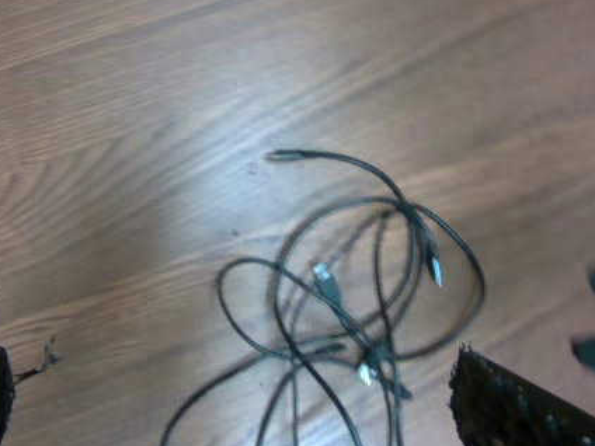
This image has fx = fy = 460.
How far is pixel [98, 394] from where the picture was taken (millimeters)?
388

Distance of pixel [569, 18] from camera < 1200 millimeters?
yes

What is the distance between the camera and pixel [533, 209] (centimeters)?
47.9

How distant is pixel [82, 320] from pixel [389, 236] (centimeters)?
29.2

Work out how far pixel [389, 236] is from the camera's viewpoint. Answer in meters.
0.446

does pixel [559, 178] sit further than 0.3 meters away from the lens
yes

